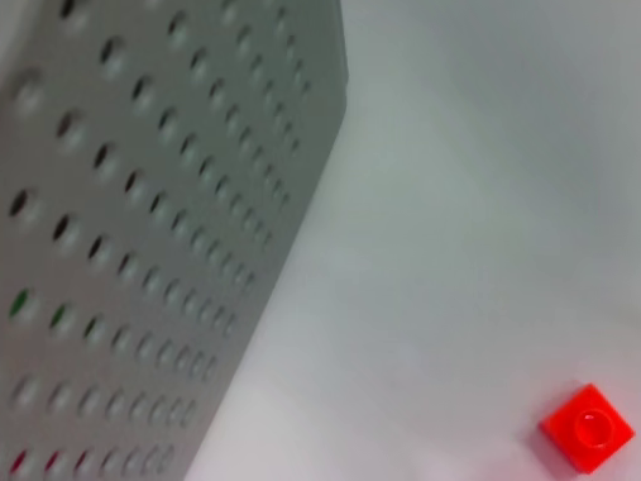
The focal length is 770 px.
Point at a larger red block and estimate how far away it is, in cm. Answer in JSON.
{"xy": [588, 429], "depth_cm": 19.2}
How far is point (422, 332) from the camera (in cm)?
20.7
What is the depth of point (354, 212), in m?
0.219
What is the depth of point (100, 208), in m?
0.106
